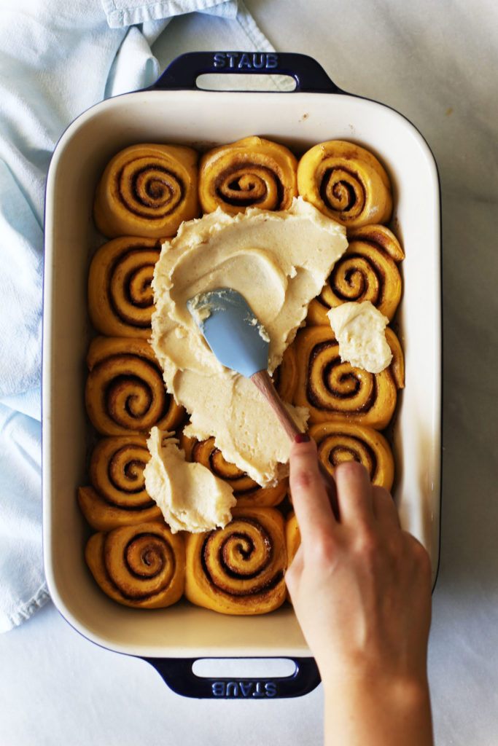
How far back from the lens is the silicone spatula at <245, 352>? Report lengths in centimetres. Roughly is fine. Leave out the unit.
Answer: 59
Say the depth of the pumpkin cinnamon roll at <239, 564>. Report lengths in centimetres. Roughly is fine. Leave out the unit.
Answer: 61
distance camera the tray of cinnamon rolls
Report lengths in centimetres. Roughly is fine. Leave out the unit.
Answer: 62
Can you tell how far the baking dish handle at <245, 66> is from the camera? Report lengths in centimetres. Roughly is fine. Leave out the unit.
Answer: 58
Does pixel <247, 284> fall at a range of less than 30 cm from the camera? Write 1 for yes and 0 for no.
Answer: 0
